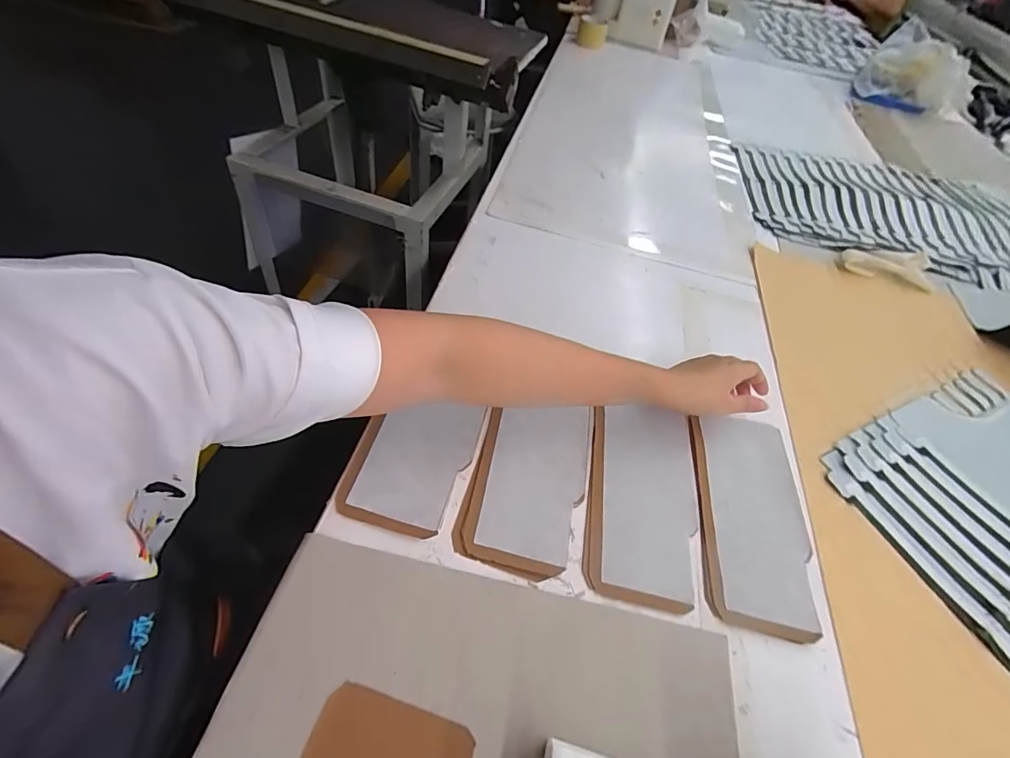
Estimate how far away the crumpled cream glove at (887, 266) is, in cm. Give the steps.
Edge pixels: (837, 260), (932, 284)
True size ≈ 16.6 cm
Size in pixels = √((932 - 837)² + (284 - 260)²) = 98 px
Focal length ≈ 450 px
Depth = focal length × true size / size in pixels = 450 × 16.6 / 98 = 76.2 cm
